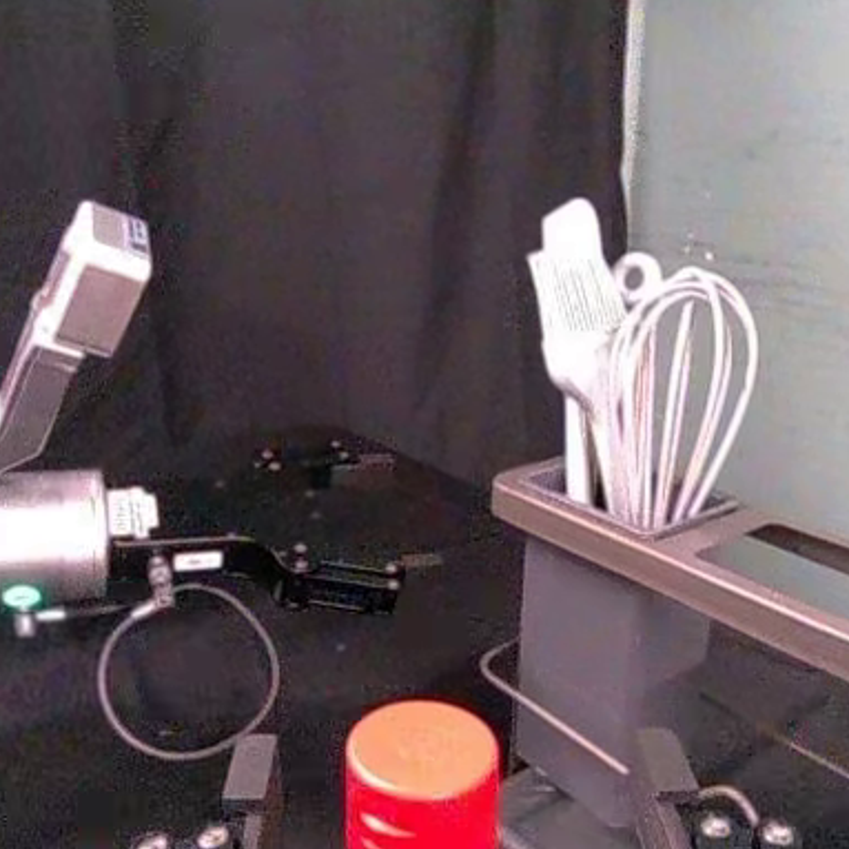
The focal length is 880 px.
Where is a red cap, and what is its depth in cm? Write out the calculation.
Location: (420, 794)
Edge pixels: (344, 799), (499, 799)
Size in the image = 499 - 344 = 155 px
Real size ~ 2.9 cm
Distance = focal length * real size / size in the image = 880 * 2.9 / 155 = 16.5 cm
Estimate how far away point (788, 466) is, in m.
0.835
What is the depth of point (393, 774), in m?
0.156
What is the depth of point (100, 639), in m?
0.516
